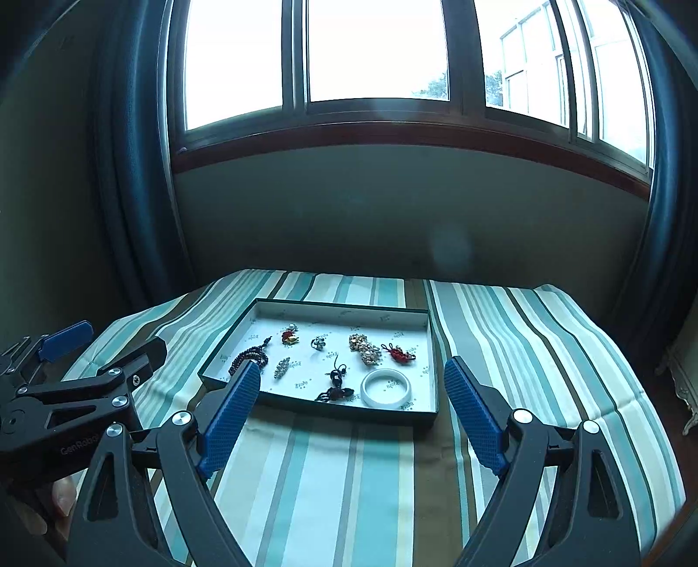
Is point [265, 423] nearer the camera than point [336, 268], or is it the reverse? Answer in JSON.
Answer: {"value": "point [265, 423]"}
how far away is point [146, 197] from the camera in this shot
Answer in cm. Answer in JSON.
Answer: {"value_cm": 64.7}
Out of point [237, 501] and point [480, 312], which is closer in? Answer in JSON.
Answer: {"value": "point [237, 501]"}
